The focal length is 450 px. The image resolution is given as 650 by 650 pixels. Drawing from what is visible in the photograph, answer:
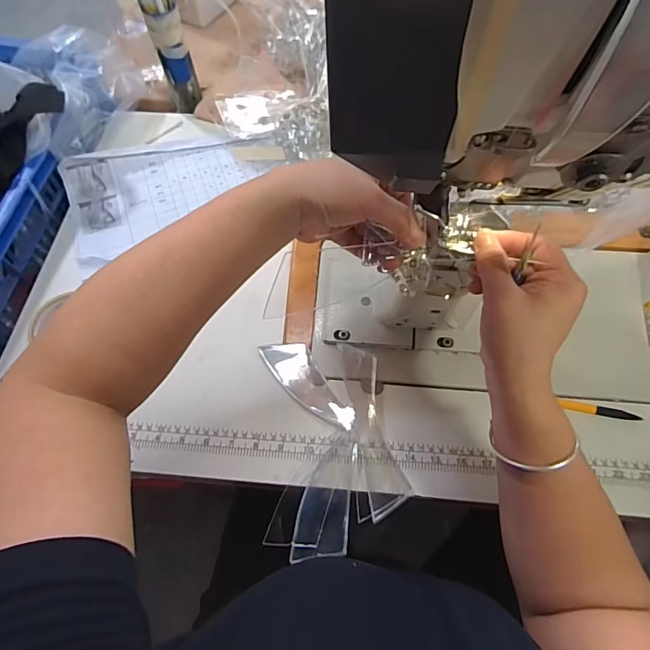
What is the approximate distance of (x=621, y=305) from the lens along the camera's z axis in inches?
20.05

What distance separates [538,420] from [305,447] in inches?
8.99

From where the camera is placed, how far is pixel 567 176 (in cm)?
22.1

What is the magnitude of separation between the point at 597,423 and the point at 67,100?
0.74 metres

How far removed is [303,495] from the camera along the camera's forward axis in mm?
434

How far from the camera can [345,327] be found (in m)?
0.51

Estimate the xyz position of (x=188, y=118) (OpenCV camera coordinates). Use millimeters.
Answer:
(-208, -313, 692)

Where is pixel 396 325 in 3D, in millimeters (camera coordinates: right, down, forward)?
(79, 1, 503)

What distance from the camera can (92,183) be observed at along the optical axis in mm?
619

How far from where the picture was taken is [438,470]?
0.45 meters

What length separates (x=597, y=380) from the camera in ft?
1.62

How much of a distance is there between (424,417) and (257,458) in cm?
17.7

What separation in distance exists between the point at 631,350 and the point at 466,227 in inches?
11.46

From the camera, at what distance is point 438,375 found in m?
0.49

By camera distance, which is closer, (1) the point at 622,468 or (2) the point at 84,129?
(1) the point at 622,468

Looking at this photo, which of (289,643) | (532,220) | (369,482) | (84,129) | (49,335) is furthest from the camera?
(84,129)

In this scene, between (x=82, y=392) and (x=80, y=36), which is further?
(x=80, y=36)

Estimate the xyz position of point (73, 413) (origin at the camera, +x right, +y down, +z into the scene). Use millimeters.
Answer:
(-147, 52, 266)

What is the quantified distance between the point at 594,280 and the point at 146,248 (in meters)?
0.47

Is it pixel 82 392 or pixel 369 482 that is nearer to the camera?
pixel 82 392

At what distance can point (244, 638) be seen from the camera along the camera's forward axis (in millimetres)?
240

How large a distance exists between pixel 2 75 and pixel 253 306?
476mm

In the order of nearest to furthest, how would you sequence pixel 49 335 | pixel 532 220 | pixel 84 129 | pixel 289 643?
1. pixel 289 643
2. pixel 49 335
3. pixel 532 220
4. pixel 84 129
